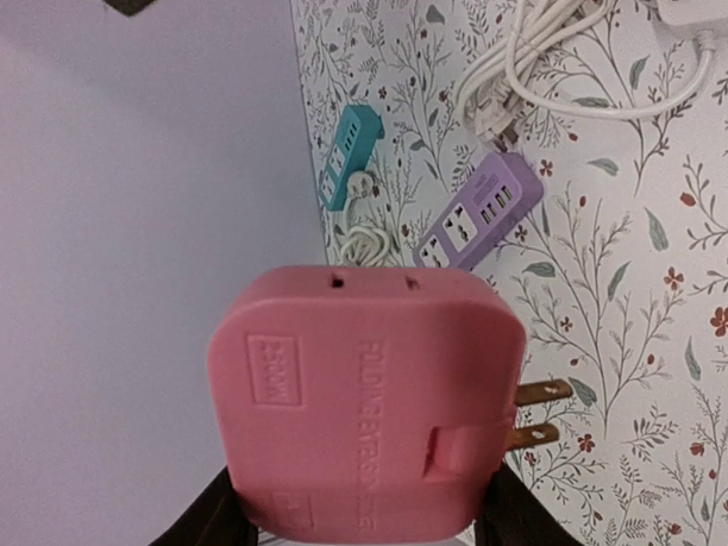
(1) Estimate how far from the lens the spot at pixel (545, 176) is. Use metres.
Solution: Approximately 0.299 metres.
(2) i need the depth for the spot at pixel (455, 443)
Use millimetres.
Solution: Approximately 71 millimetres.
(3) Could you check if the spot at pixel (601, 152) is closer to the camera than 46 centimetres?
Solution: Yes.
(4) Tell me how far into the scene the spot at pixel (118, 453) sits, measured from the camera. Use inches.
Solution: Approximately 19.9 inches.
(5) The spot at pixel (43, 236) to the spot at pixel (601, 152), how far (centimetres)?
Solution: Approximately 67.1 centimetres.
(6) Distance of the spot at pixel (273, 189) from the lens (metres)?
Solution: Approximately 0.635 metres.
